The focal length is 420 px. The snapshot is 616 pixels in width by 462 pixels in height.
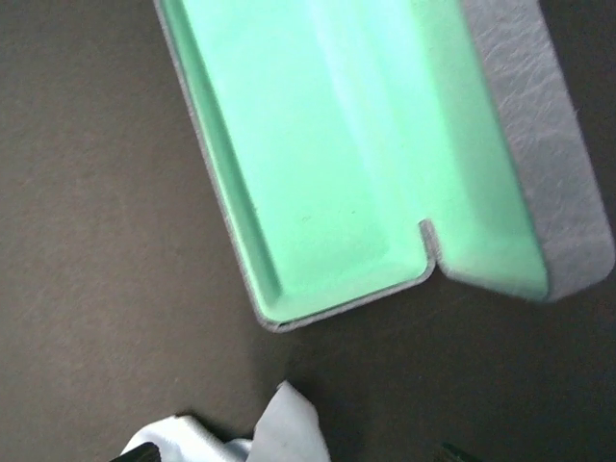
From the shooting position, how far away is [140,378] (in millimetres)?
156

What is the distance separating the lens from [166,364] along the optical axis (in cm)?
15.7

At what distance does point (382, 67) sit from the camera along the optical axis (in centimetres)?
14.8

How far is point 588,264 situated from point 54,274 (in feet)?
0.556

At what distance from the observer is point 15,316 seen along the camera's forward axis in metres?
0.153

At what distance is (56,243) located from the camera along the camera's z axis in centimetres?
15.5

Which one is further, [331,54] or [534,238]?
[331,54]

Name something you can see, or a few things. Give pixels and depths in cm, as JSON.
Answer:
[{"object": "light blue cloth", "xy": [266, 436], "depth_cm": 14.3}]

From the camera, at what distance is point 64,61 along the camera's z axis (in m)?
0.159

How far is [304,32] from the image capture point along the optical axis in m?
0.165

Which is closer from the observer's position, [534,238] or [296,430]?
[534,238]

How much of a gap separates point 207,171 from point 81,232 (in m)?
0.054

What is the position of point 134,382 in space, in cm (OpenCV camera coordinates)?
(-6.6, 5.8, 15.5)

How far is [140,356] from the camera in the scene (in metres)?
0.156

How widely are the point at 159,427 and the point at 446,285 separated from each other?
0.405 feet

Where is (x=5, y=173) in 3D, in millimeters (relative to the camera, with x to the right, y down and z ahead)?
(-117, -22, 155)

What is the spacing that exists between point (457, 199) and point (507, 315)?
73mm
